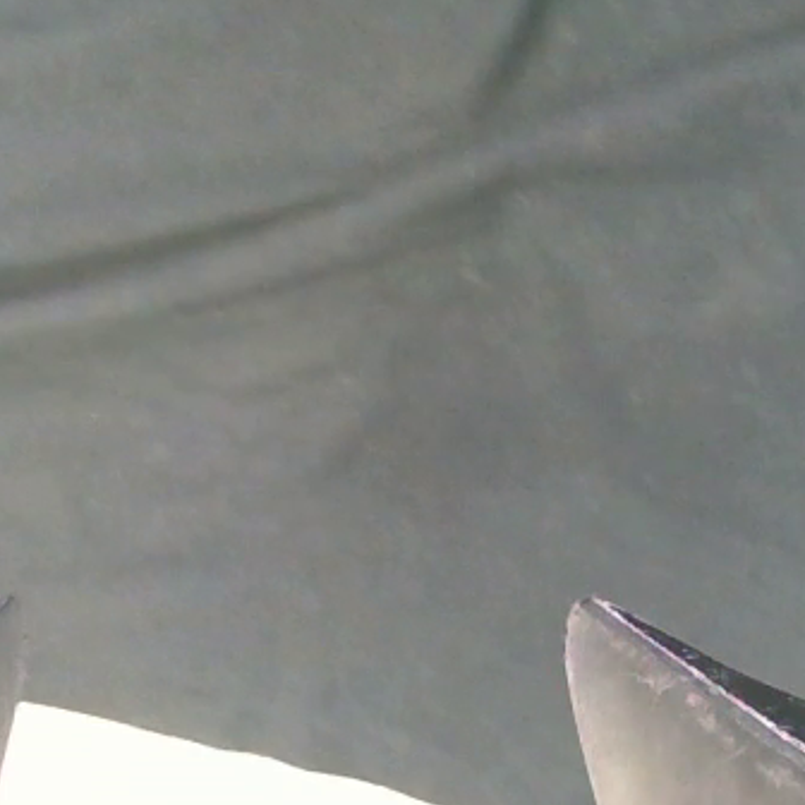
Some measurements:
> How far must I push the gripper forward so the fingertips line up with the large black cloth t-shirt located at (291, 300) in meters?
About 0.135 m along the axis.
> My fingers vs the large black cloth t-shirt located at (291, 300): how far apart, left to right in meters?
0.002 m left, roughly.
